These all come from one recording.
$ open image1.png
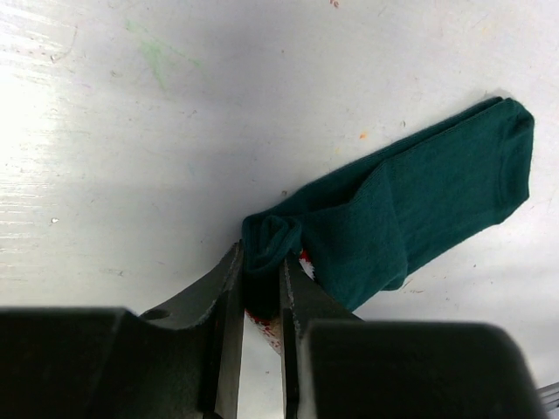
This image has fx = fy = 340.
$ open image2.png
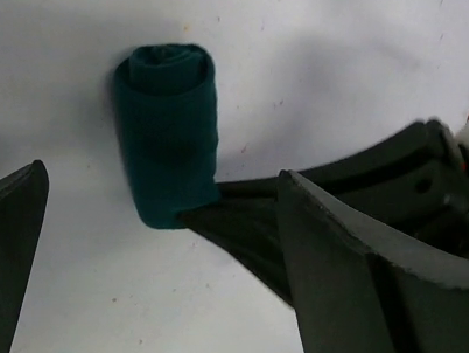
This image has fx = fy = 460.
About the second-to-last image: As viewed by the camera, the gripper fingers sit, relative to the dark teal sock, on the left.
